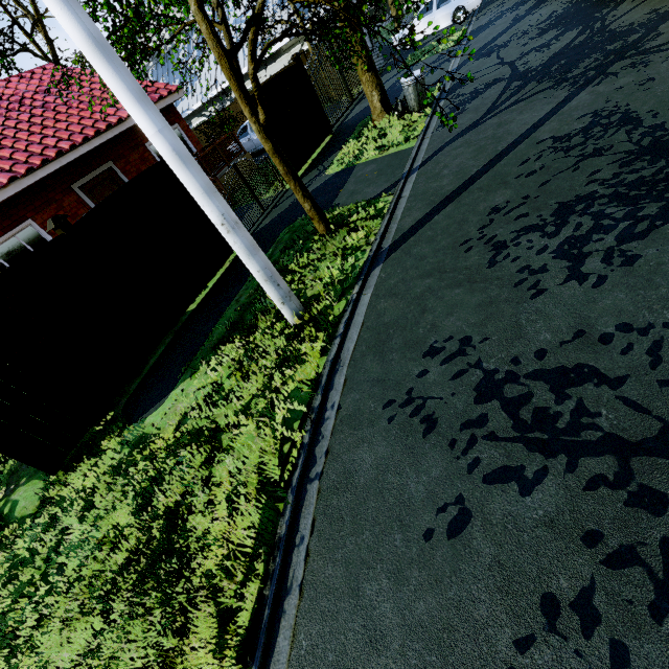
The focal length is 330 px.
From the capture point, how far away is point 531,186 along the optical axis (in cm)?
476

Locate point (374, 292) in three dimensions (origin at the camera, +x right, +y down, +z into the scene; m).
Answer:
(0.58, -0.61, 4.85)

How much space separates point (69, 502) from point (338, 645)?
4.37 meters

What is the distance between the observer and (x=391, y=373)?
3648 millimetres

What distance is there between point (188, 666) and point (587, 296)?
14.9 ft

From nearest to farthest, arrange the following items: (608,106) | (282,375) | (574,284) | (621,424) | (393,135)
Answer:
1. (621,424)
2. (574,284)
3. (282,375)
4. (608,106)
5. (393,135)

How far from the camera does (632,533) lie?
197 centimetres

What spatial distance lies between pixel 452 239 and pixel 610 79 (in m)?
4.42

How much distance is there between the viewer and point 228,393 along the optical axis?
15.6ft

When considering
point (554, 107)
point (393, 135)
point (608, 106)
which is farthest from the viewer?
point (393, 135)

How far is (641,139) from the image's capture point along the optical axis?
4.32 metres

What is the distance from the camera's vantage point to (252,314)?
5.93 m

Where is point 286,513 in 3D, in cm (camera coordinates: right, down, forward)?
(-44, 164, 306)

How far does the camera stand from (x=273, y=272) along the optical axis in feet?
14.8

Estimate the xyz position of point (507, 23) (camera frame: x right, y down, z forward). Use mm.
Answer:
(6327, -11374, 12234)

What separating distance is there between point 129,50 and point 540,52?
30.6 ft

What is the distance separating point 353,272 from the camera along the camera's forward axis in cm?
526

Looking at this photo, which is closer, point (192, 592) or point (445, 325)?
point (192, 592)

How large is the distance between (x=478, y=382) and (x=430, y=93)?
3.07 m

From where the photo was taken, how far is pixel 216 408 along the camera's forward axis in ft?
15.2

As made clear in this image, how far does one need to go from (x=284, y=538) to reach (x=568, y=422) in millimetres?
2488

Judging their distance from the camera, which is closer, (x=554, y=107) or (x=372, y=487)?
(x=372, y=487)

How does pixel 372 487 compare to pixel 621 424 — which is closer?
pixel 621 424
